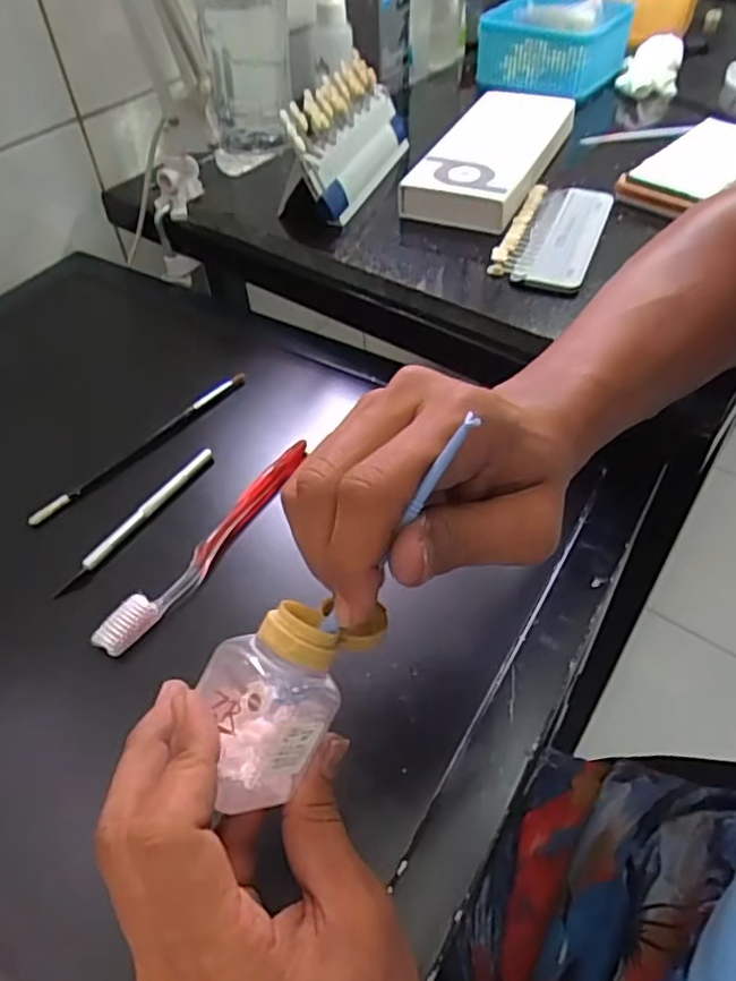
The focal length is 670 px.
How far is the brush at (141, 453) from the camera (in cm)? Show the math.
Opposite edges: (29, 525), (244, 376)
Real size parallel to the image plane ≈ 19.2 cm
Size in the image = √((244 - 29)² + (525 - 376)²) = 262 px
Distance from the camera = focal length × real size / size in the image = 670 × 19.2 / 262 = 49.1 cm
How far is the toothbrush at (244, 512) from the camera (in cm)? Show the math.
Opposite edges: (97, 648), (307, 453)
Real size parallel to the image plane ≈ 18.3 cm
Size in the image = √((307 - 97)² + (648 - 453)²) = 287 px
Distance from the camera = focal length × real size / size in the image = 670 × 18.3 / 287 = 42.7 cm
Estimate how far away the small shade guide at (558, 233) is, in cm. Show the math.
Opposite edges: (573, 187), (536, 289)
Real size parallel to the image plane ≈ 8.4 cm
Size in the image = √((573 - 536)² + (289 - 187)²) = 109 px
Distance from the camera = focal length × real size / size in the image = 670 × 8.4 / 109 = 51.6 cm
